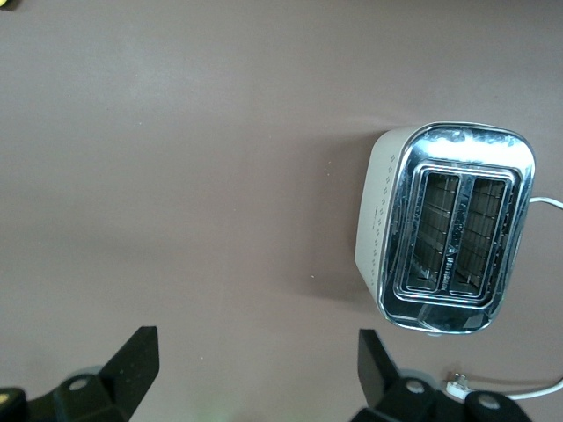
which is deeper the toaster at pixel [453, 236] or the spot at [431, 354] Answer: the spot at [431, 354]
Tell which is farther away: the spot at [87, 404] or the spot at [489, 99]. Answer: the spot at [489, 99]
what's the real distance the spot at [489, 99] to the toaster at pixel [453, 236]
Use cm. Roughly is fine. Don't use digits. Answer: twenty-eight centimetres
What's the camera's distance to the spot at [194, 17] in cm? Roughly is fine. Don't use digits. Answer: fifty-two centimetres
